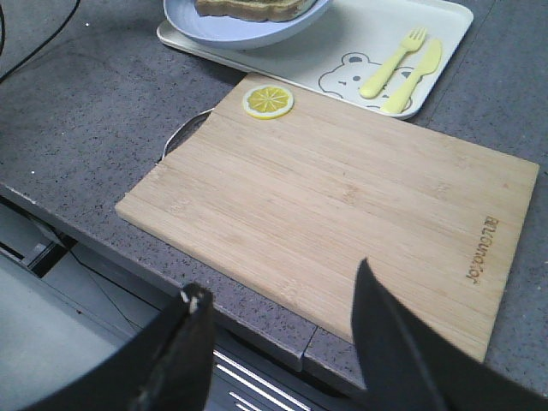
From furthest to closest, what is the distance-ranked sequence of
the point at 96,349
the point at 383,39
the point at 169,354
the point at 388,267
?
1. the point at 96,349
2. the point at 383,39
3. the point at 388,267
4. the point at 169,354

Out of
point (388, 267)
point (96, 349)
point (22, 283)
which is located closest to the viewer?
point (388, 267)

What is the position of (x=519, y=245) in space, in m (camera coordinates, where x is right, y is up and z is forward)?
(0.214, -0.043, 0.368)

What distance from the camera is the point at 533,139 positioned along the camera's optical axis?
0.447 m

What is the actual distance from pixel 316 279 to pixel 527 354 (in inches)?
6.38

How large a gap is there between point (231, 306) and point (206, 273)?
3.7cm

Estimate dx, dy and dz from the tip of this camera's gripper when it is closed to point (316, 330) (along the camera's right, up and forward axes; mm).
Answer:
(32, -73, 213)

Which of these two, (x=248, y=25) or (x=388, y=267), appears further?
(x=248, y=25)

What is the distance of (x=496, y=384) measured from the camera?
6.5 cm

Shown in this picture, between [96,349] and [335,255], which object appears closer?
[335,255]

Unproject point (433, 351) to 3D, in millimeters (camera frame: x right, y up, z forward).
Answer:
(29, -28, 76)

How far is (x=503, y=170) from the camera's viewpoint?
15.70 inches

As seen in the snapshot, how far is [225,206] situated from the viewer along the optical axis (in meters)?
0.389

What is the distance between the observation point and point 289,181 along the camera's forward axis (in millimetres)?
404

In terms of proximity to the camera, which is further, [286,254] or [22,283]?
[22,283]

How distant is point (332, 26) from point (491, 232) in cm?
37.0

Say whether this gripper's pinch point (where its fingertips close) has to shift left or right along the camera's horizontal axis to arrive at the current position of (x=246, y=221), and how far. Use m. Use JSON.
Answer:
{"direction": "left", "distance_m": 0.026}

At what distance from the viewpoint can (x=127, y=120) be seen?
49.4 cm

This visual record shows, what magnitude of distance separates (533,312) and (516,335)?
0.025 metres

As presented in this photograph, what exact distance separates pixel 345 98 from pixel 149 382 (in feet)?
1.515

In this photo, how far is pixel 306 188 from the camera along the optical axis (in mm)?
397

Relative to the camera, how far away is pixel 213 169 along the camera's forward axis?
1.372ft

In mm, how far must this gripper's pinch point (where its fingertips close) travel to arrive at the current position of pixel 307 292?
223

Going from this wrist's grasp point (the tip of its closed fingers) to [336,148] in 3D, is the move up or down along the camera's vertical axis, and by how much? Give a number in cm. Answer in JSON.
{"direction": "up", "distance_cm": 8.0}

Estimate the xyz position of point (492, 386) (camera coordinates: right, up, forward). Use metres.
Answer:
(0.034, -0.029, 0.065)

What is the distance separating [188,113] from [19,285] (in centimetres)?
106.9

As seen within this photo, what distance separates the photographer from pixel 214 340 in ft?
0.337
